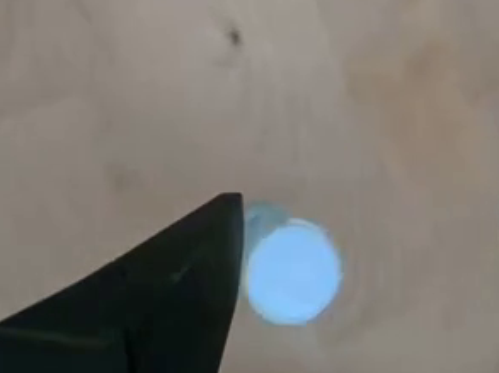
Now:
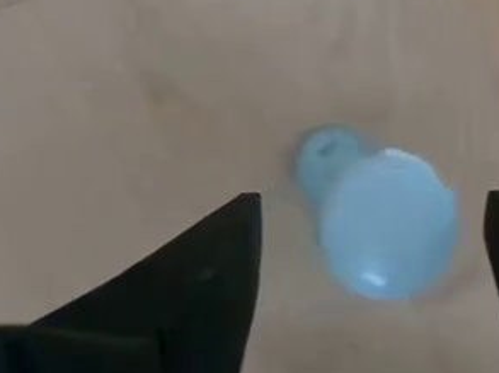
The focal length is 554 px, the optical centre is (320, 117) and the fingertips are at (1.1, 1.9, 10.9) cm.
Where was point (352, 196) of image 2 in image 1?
[264, 256]
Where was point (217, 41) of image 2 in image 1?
[167, 140]
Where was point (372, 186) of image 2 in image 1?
[279, 248]
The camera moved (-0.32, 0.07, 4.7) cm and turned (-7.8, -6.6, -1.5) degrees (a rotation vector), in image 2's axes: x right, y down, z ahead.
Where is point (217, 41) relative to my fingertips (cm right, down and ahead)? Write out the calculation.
In image 1: (167, 140)
Lens distortion: small
Without the rotation = (167, 140) rotated by (7.8, 6.6, 1.5) degrees = (234, 62)
Shift in y = 62 - 41 = 21 px
Pixels from centre = 62 - 117 = -55 px
Depth = (focal length · move down - pixels from centre · move ahead) / shift = (554 · 0.07 - (-55) · 4.7) / 21 = (38.78 - (-258.5)) / 21 = 297.28 / 21 = 14.2 cm
Right of the camera = (x - centre x) · depth / focal length = (217 - 320) · 14.2 / 554 = -2.6 cm
Down from the camera = (y - centre y) · depth / focal length = (41 - 117) · 14.2 / 554 = -1.9 cm
From the fingertips = (right, down, depth) - fingertips = (-2.6, -1.9, 14.2) - (1.1, 1.9, 10.9) = (-3.7, -3.8, 3.3) cm
Between the fingers? no
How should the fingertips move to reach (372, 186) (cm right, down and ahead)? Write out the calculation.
In image 1: (279, 248)
Lens distortion: small
Without the rotation = (279, 248) rotated by (7.8, 6.6, 1.5) degrees = (341, 170)
Shift in x = 341 - 372 = -31 px
Pixels from centre = 341 - 320 = 21 px
Depth = (focal length · move right - pixels from centre · move ahead) / shift = (554 · (-0.32) - 21 · 4.7) / (-31) = (-177.28 - 98.7) / (-31) = -275.98 / (-31) = 8.9 cm
Right of the camera = (x - centre x) · depth / focal length = (372 - 320) · 8.9 / 554 = 0.8 cm
Down from the camera = (y - centre y) · depth / focal length = (186 - 117) · 8.9 / 554 = 1.1 cm
From the fingertips = (right, down, depth) - fingertips = (0.8, 1.1, 8.9) - (1.1, 1.9, 10.9) = (-0.3, -0.8, -2.0) cm
Between the fingers? maybe
